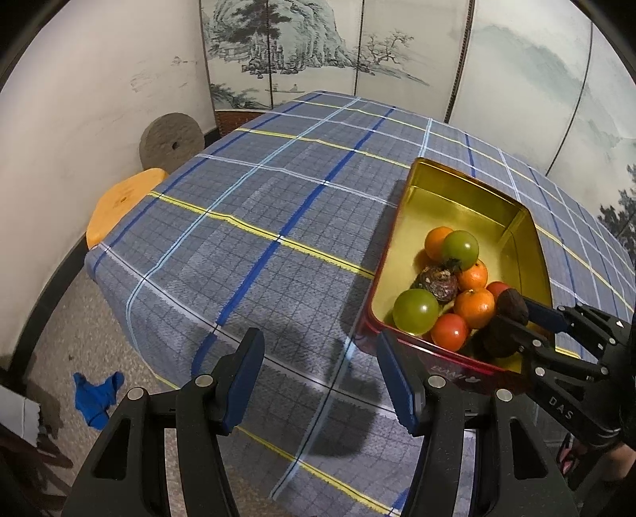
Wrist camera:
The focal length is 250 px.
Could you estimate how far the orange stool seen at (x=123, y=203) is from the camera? Approximately 20.6 inches.
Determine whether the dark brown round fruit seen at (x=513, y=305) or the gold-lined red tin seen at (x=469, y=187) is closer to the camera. That's the dark brown round fruit.
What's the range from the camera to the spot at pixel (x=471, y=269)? Roughly 7.6 inches.
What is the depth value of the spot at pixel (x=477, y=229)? It's about 10.4 inches away.
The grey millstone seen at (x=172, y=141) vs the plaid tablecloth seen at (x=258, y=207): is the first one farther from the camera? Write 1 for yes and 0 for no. 1
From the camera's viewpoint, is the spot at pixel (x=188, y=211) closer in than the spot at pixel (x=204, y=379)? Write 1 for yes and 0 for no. 0
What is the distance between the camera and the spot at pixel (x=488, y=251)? Estimated at 9.6 inches.
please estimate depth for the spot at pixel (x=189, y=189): It's about 11.5 inches away.
